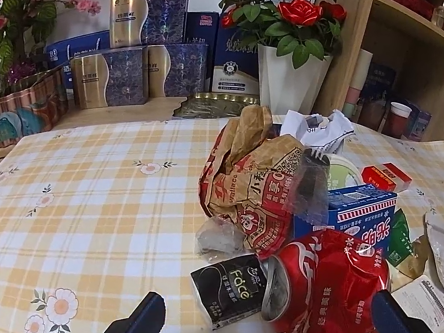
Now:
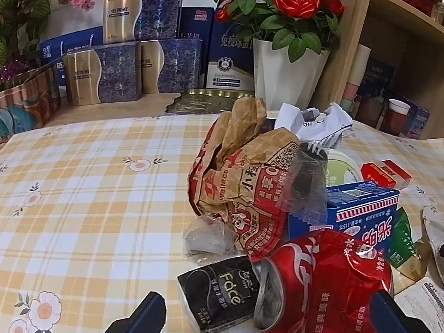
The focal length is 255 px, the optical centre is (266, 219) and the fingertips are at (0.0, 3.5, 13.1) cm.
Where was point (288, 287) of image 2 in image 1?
[293, 281]
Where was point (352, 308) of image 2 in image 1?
[352, 302]
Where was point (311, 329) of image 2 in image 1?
[314, 322]
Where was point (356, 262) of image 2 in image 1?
[356, 259]
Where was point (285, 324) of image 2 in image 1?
[291, 316]
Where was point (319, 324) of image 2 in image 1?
[322, 316]
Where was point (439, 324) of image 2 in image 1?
[436, 320]
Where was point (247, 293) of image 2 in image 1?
[255, 288]
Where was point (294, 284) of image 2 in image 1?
[298, 279]
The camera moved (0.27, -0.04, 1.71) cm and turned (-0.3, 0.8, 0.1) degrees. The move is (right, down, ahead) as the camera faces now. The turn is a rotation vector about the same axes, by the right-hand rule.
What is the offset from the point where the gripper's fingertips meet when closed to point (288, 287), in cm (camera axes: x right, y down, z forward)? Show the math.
Match in image 1: (293, 281)
Lens distortion: small
Corrected for the turn = (293, 281) rotated by (0.3, -0.8, -0.1) degrees = (289, 279)
Parallax in y = 279 - 287 = -8 px, too small to triangulate
Estimated depth ≈ 14.5 cm
Right of the camera = (x - centre x) × depth / focal length = (288 - 266) × 14.5 / 255 = 1.3 cm
Down from the camera = (y - centre y) × depth / focal length = (287 - 219) × 14.5 / 255 = 3.9 cm
Offset = (right, down, depth) - fingertips = (1.3, 3.9, 14.5) - (0.0, 3.5, 13.1) = (1.3, 0.4, 1.4) cm
Between the fingers? maybe
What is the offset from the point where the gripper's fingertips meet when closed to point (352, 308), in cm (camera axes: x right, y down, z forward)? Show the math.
Match in image 1: (352, 302)
Lens distortion: too large to triangulate
Estimated depth ≈ 17.0 cm
Right of the camera ≈ 6.3 cm
Down from the camera ≈ 6.5 cm
Offset = (right, down, depth) - fingertips = (6.3, 6.5, 17.0) - (0.0, 3.5, 13.1) = (6.3, 3.0, 3.9) cm
Between the fingers? no
